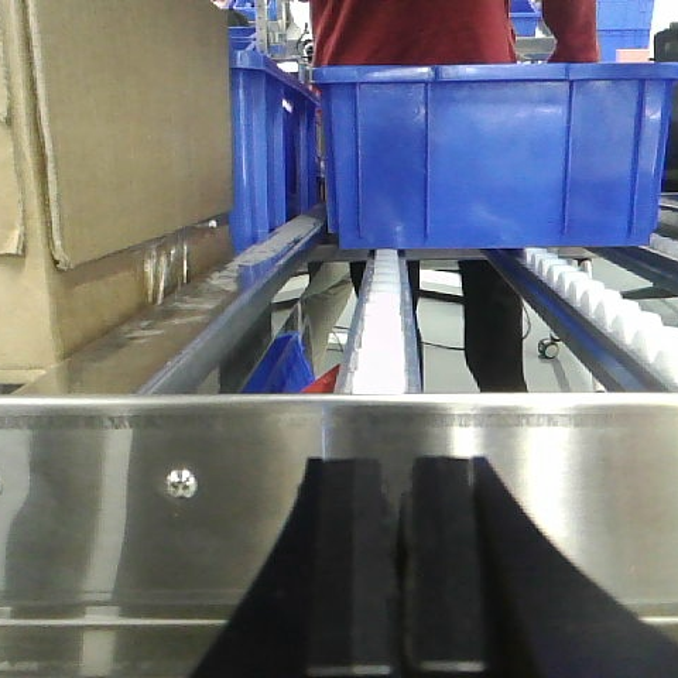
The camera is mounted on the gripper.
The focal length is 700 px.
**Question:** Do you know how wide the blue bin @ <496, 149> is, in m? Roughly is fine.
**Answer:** Approximately 0.18 m

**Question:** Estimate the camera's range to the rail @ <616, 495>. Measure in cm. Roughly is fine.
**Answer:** Approximately 21 cm

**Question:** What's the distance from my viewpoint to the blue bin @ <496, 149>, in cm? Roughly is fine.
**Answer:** Approximately 71 cm

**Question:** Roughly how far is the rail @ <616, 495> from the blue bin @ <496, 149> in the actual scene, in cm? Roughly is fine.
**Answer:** Approximately 54 cm

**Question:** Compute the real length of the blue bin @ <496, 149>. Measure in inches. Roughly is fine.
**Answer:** Approximately 13 in

